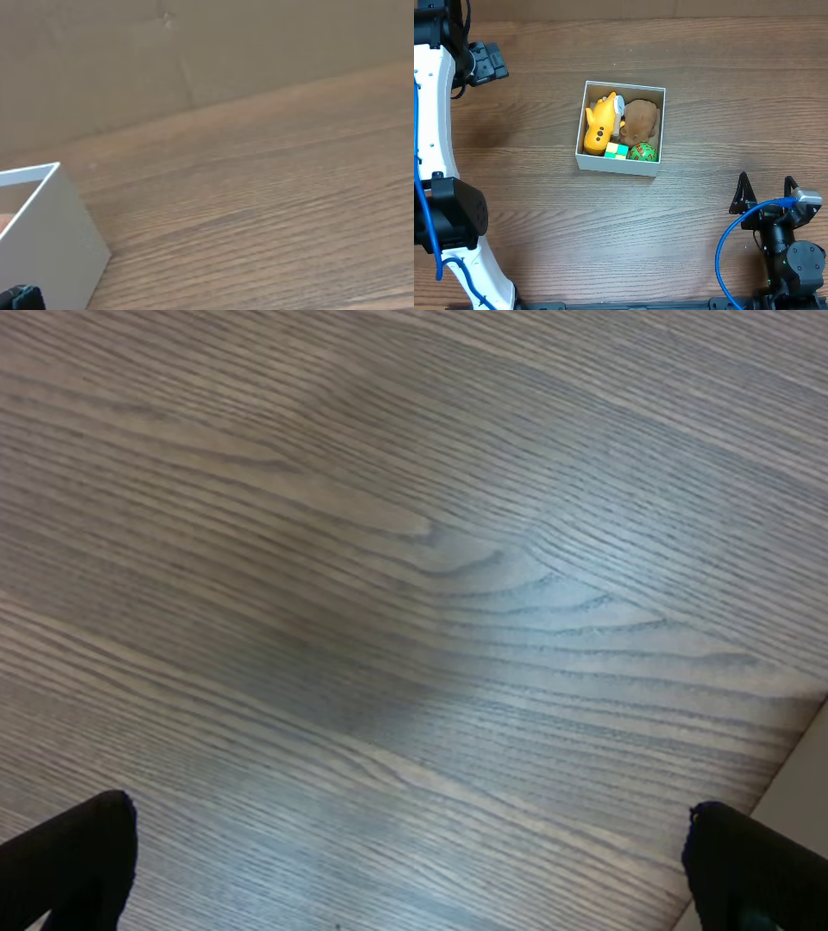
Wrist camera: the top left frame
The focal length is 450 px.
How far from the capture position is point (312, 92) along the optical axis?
0.58 m

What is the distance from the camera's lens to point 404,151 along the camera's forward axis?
410mm

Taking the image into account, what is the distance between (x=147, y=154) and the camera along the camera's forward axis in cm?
56.5

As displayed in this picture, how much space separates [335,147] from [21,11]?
1.392 feet

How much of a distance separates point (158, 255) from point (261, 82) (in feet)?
1.01

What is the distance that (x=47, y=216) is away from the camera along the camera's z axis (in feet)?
1.12

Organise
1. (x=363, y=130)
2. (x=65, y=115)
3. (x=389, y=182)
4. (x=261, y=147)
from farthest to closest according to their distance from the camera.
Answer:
(x=65, y=115), (x=261, y=147), (x=363, y=130), (x=389, y=182)

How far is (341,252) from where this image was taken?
331mm

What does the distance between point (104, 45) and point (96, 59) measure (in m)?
0.03

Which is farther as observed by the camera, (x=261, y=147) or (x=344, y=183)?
(x=261, y=147)

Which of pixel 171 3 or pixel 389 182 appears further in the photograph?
pixel 171 3

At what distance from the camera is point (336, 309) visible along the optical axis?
29.2 centimetres

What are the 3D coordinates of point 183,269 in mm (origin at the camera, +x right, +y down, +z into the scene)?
(-18, 93, 372)

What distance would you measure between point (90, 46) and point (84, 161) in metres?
0.15

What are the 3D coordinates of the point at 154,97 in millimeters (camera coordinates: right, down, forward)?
(-71, -80, 635)

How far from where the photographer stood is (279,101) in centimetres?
58.3

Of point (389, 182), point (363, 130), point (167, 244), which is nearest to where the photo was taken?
point (389, 182)

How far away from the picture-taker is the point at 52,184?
1.153 feet

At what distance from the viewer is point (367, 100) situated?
0.52 metres

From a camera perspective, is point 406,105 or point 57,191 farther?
point 406,105

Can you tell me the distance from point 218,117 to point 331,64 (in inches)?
6.66

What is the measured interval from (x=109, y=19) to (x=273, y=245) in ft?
1.23

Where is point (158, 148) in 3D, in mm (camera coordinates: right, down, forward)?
(-59, -8, 571)
